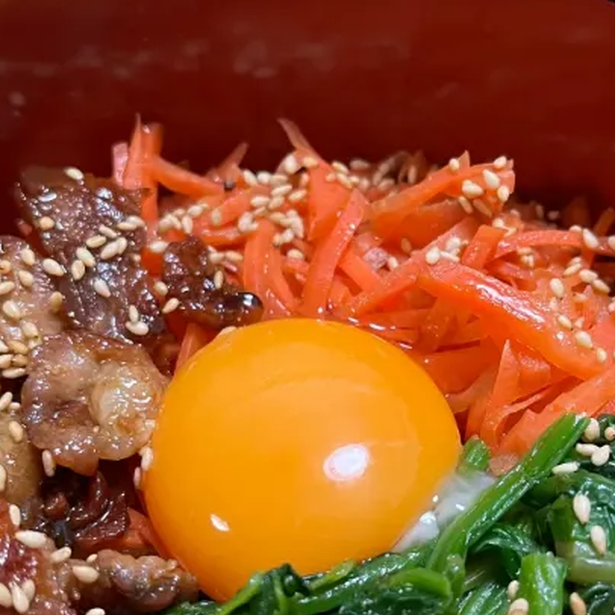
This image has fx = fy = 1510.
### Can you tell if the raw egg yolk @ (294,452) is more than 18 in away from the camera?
no

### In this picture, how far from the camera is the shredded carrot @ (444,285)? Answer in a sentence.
I'd estimate 7.6 in.

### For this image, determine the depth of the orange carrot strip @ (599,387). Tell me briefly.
7.5 in.

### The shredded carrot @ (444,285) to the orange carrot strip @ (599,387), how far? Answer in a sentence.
They're about 0.9 in apart.

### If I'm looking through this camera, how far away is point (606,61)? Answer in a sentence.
It's about 7.6 in away.

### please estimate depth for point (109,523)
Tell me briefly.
Approximately 7.3 in.

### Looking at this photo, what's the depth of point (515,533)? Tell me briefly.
Approximately 7.1 in.

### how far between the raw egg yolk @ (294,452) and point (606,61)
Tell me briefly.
roughly 2.5 in

